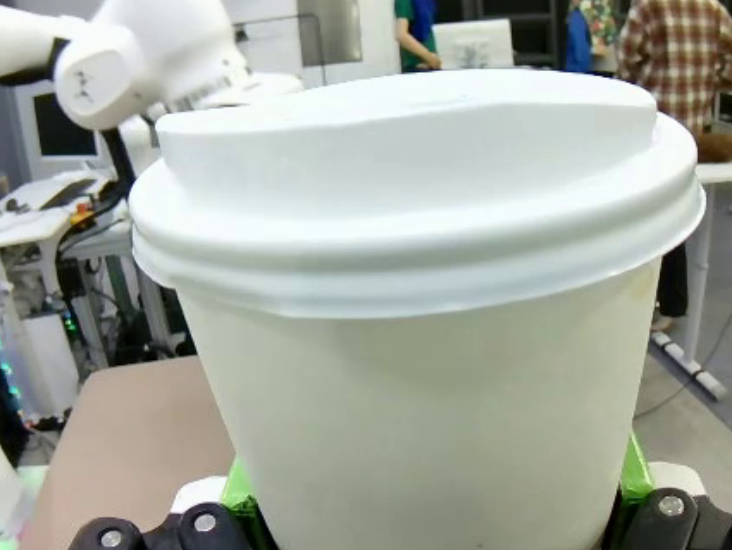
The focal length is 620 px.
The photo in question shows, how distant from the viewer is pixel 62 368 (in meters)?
2.470

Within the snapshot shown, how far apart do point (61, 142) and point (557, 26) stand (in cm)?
515.6

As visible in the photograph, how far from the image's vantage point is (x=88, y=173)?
2.920 m

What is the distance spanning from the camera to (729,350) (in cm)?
239.8

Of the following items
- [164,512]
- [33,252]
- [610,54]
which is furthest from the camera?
[610,54]

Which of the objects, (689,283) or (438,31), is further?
(438,31)

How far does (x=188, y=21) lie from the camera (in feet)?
1.607

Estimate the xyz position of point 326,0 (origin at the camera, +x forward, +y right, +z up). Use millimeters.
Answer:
(5766, -414, 2689)

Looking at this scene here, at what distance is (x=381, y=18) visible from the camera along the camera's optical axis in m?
5.894

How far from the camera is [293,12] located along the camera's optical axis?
576.8 centimetres

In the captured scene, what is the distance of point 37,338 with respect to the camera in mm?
2267

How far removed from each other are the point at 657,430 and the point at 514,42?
5.069 m

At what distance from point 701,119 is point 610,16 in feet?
7.322

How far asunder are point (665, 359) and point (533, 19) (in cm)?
474.8

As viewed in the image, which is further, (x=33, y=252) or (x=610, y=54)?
(x=610, y=54)

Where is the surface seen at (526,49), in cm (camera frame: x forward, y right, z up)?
(610.9, 165.7, 235.8)

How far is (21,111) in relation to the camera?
547.3 centimetres

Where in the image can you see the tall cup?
(419, 350)
